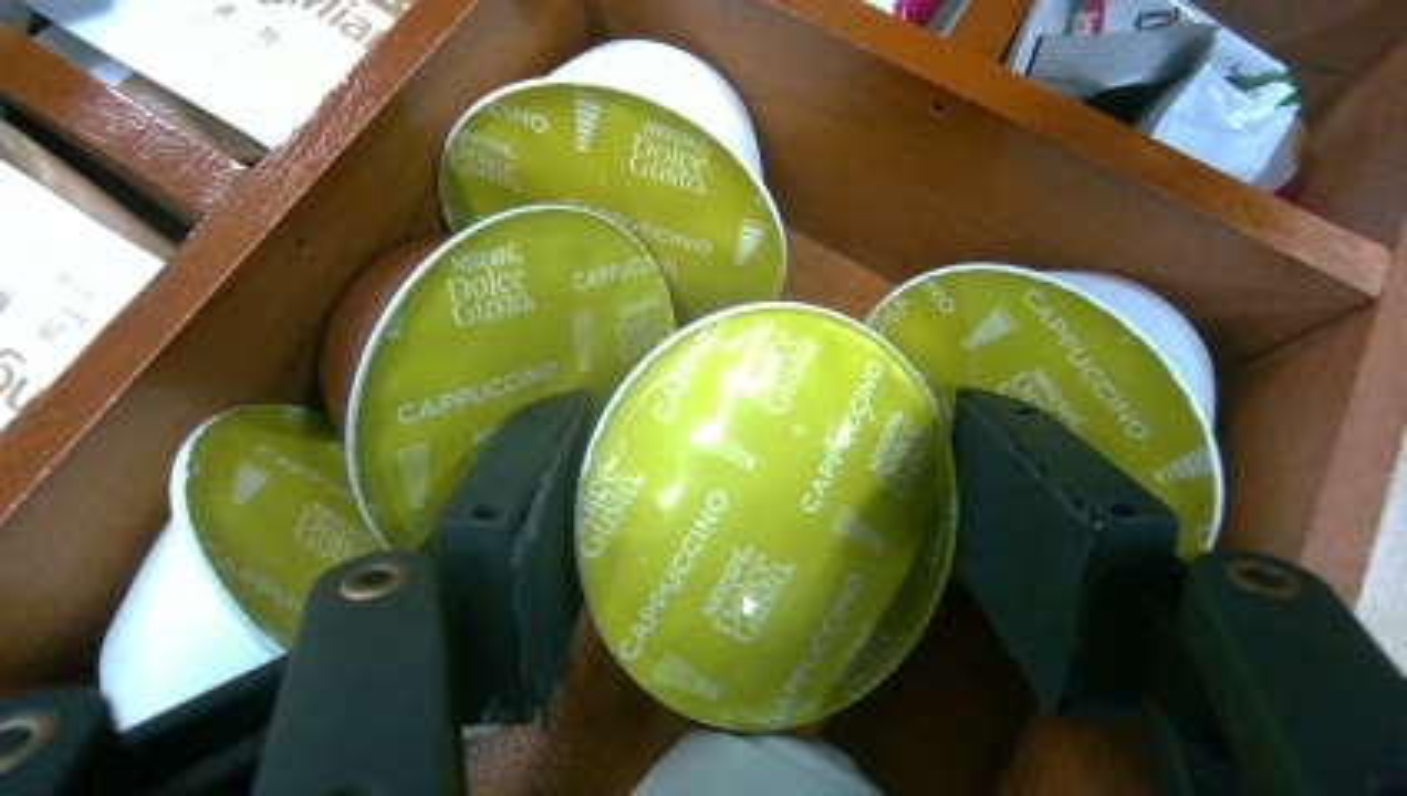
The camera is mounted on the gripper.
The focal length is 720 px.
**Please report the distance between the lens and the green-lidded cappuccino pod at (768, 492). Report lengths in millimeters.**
80 millimeters

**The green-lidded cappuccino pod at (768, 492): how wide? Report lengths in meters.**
0.045 meters

